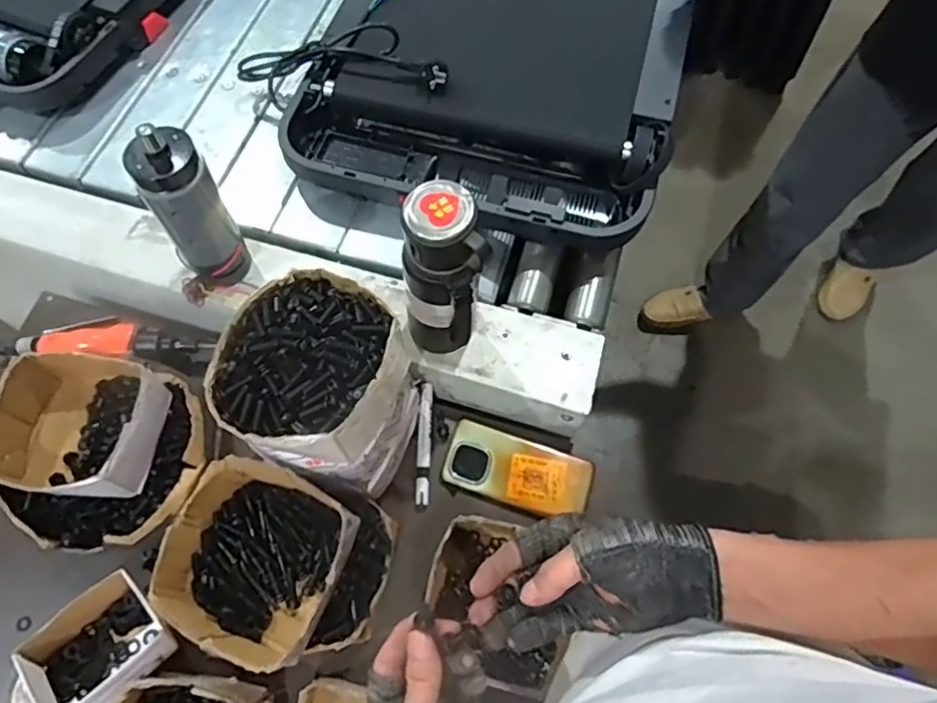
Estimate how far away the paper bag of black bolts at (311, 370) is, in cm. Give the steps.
Edge pixels: (217, 346), (416, 424)
True span across the line of sight: about 21.5 cm
Apparent span = sqrt((416 - 217)^2 + (424 - 346)^2) = 214 px
Focal length: about 610 px
Distance = focal length * true span / apparent span = 610 * 21.5 / 214 = 61.3 cm
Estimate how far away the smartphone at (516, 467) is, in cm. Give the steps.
Edge pixels: (448, 448), (588, 496)
True span across the line of sight: about 17.1 cm
Apparent span = sqrt((588 - 448)^2 + (496 - 448)^2) = 148 px
Distance = focal length * true span / apparent span = 610 * 17.1 / 148 = 70.5 cm
